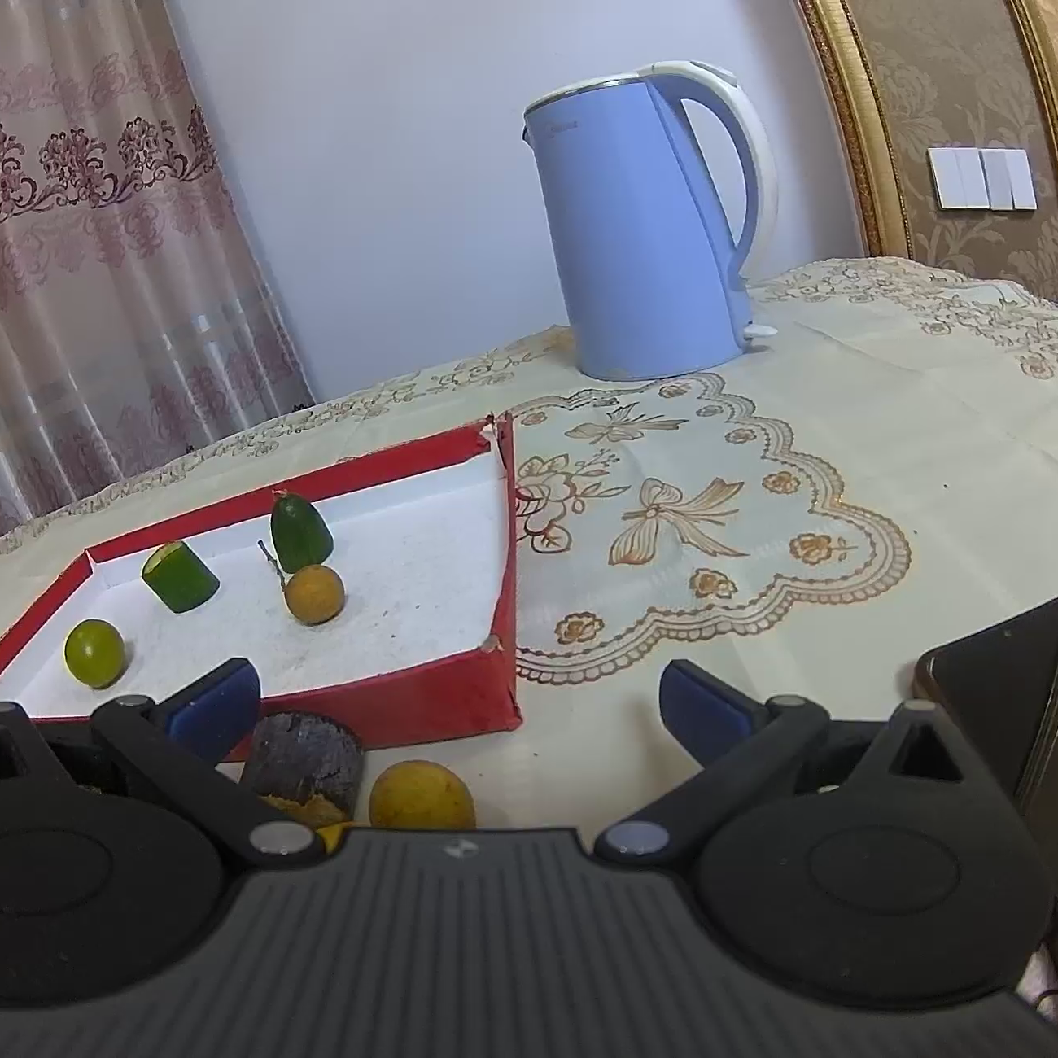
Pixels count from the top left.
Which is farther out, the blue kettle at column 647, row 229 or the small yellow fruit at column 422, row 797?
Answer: blue kettle
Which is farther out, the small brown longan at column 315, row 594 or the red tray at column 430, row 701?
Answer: small brown longan
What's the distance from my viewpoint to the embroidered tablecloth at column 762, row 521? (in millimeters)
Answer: 233
